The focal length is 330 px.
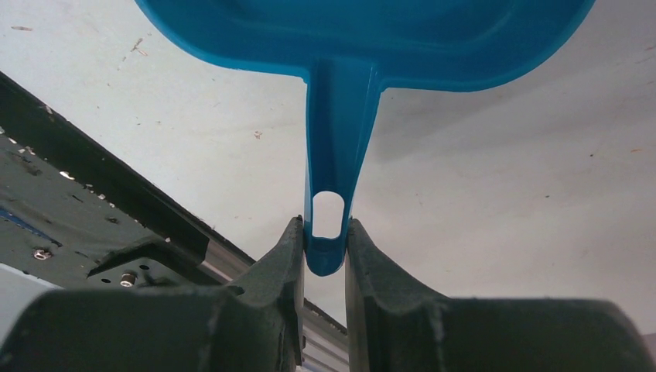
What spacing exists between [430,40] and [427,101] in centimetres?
3.9

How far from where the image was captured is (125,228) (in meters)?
0.20

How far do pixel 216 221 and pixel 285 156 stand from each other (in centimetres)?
7.0

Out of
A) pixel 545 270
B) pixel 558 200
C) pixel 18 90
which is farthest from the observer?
pixel 545 270

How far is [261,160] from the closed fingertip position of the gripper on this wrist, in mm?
49

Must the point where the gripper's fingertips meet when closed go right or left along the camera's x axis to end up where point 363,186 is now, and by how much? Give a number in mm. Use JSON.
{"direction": "right", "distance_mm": 20}

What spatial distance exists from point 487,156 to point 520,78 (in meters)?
0.04

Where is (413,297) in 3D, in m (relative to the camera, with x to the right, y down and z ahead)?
(0.017, 0.022, 0.067)

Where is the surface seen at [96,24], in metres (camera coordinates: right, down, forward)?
(-0.085, -0.059, 0.120)

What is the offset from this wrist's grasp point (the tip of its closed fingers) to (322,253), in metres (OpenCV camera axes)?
(-0.001, 0.009, -0.022)

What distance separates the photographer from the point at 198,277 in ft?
0.81

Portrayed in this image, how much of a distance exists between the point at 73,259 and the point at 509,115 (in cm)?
27.8

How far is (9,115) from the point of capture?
0.15 meters

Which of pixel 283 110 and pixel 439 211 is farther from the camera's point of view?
pixel 439 211

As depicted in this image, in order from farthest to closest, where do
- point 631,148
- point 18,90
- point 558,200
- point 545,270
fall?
point 545,270 → point 558,200 → point 631,148 → point 18,90

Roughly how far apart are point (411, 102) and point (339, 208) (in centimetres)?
6.0

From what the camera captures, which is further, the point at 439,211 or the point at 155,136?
the point at 439,211

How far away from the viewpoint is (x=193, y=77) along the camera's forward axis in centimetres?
13.6

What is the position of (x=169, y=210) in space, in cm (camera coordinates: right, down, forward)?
(-9.9, 1.5, 20.5)

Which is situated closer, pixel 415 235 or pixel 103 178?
pixel 103 178

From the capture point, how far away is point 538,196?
0.19 m

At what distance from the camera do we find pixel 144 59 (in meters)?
0.13

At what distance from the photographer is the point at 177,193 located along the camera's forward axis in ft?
0.61

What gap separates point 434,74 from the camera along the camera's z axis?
0.10 meters

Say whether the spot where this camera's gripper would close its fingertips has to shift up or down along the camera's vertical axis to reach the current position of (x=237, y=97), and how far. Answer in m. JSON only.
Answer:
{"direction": "up", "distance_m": 0.055}

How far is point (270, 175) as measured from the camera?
0.18 meters

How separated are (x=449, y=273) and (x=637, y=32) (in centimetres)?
17.9
